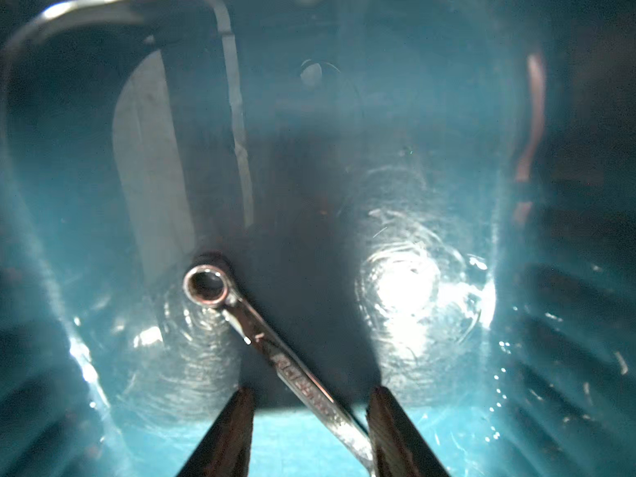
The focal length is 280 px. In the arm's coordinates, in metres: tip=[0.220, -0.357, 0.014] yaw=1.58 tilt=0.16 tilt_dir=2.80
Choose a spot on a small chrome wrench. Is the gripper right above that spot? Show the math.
Small chrome wrench: at (283, 362)
Spot straight below the gripper: (312, 400)
Offset right in the image ≈ -0.010 m
Offset up in the image ≈ 0.015 m
Image right, in the arm's axes = (cos(yaw), sin(yaw)) = (cos(1.58), sin(1.58)) = (-0.009, 1.000)
Image up, in the arm's axes = (-sin(yaw), cos(yaw)) = (-1.000, -0.009)
Move = offset right × image right + offset up × image up = -0.010 × (-0.009, 1.000) + 0.015 × (-1.000, -0.009) = (-0.015, -0.010) m
Target = tip + move = (0.220, -0.357) + (-0.015, -0.010) = (0.205, -0.367) m
Length of the move = √((-0.015)² + (-0.010)²) = 0.018 m
Lined up (within 0.02 m)? 0.018 < 0.02, so yes
